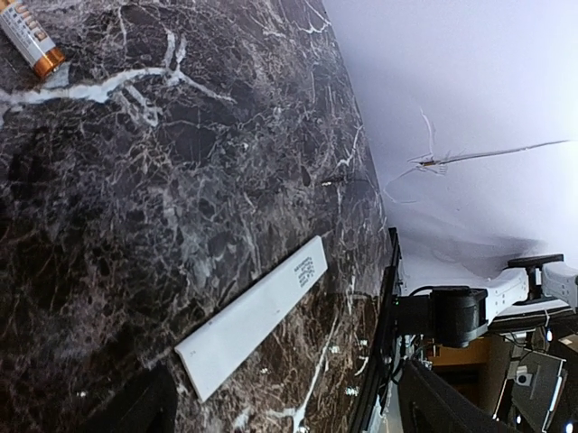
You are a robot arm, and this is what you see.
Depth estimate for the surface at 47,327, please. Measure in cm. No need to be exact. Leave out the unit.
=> 7
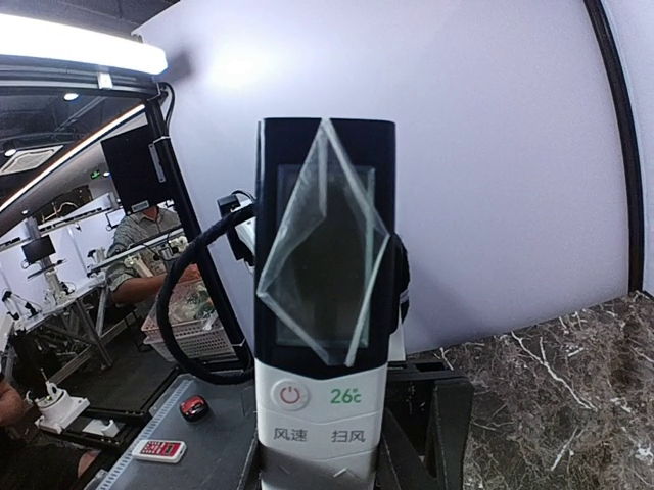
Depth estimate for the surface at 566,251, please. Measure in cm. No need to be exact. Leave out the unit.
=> 65
